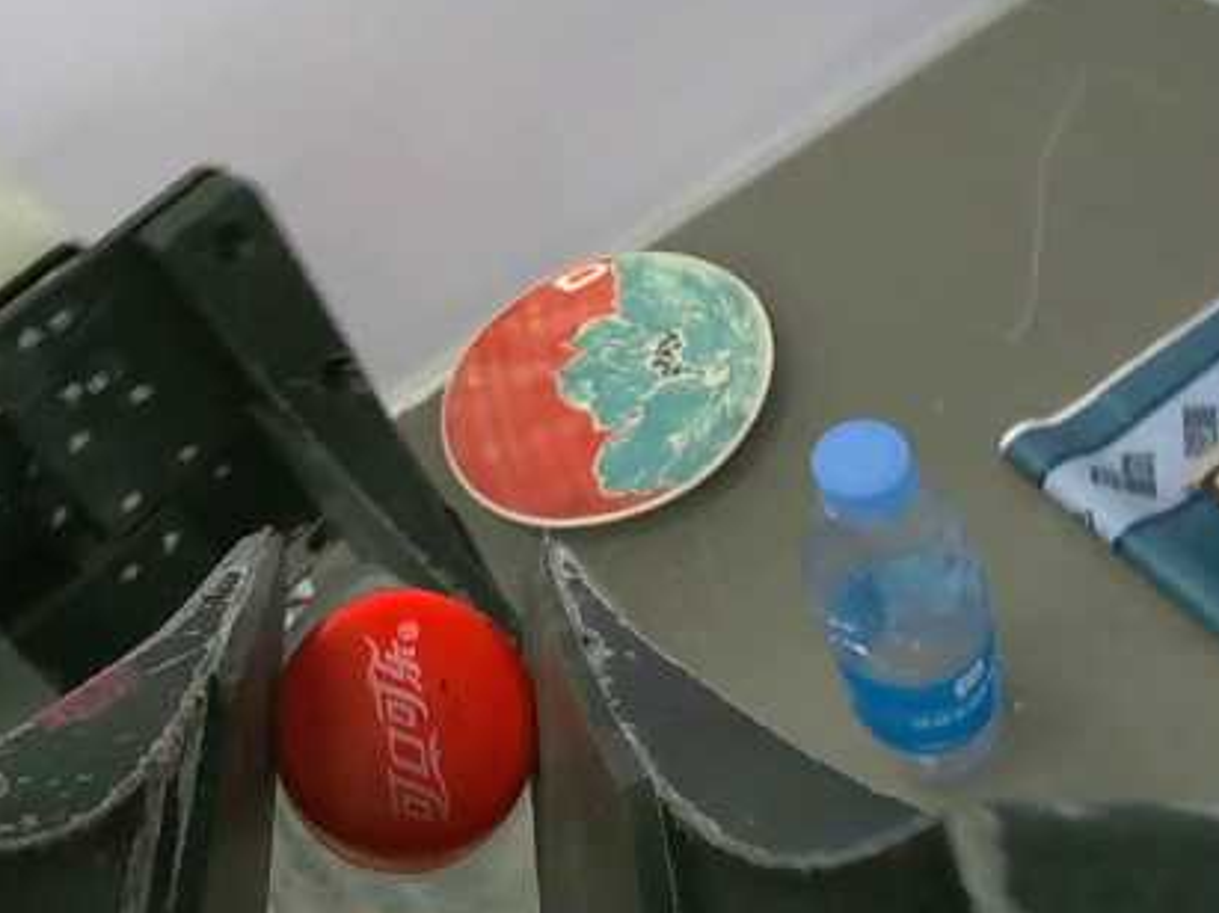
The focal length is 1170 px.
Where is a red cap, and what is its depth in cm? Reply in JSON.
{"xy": [401, 712], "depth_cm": 9.1}
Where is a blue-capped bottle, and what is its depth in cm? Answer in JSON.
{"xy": [897, 573], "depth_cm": 41.6}
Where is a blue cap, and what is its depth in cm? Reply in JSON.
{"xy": [864, 455], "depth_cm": 39.4}
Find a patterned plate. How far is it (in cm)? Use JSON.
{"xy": [618, 380], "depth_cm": 74.9}
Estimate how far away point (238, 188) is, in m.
0.210
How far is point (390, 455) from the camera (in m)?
0.219
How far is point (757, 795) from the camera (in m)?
0.076
